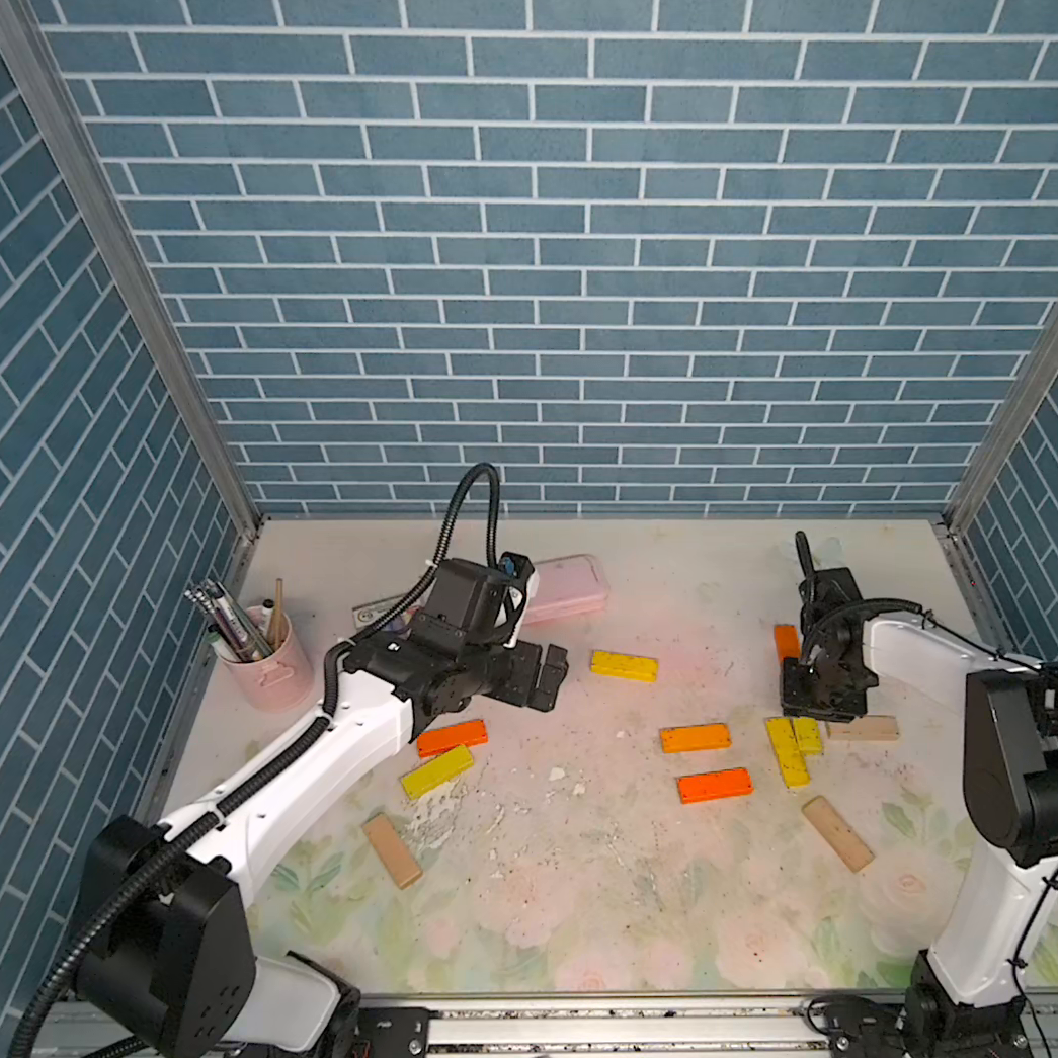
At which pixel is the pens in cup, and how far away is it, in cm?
(242, 637), 94.3 cm
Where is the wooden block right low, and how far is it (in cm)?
(850, 849), 88.4 cm
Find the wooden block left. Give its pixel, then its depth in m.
(398, 861), 0.877 m
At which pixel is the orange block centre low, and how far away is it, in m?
(720, 783), 0.935 m
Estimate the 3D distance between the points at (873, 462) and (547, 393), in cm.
53.4
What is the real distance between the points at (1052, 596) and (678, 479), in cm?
55.9
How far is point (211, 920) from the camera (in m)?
0.41
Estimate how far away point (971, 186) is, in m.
0.87
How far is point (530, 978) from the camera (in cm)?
80.0
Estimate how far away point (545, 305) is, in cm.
98.2
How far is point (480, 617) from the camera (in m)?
0.66
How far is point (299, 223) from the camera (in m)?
0.90
